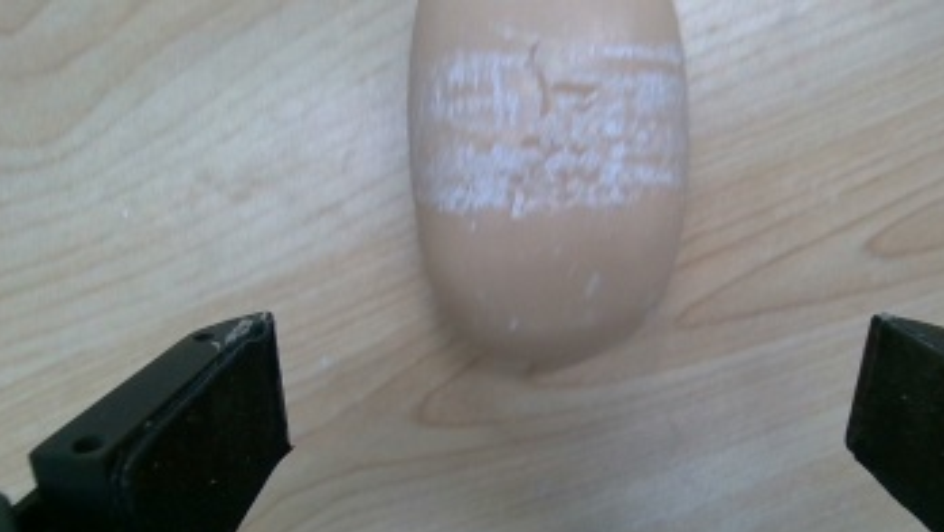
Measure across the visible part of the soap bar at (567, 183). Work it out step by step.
Actual span ≈ 5.4 cm
Edges: (413, 183), (684, 183)
Span in the image = 684 − 413 = 271 px
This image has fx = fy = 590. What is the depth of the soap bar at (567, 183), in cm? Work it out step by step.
Depth = focal length × actual span ÷ span in the image = 590 × 5.4 ÷ 271 = 11.8 cm
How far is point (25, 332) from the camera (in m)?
0.14
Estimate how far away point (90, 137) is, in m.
0.14
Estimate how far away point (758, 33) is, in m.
0.13
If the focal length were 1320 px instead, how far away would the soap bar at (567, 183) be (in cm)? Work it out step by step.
Depth = focal length × actual span ÷ span in the image = 1320 × 5.4 ÷ 271 = 26.3 cm
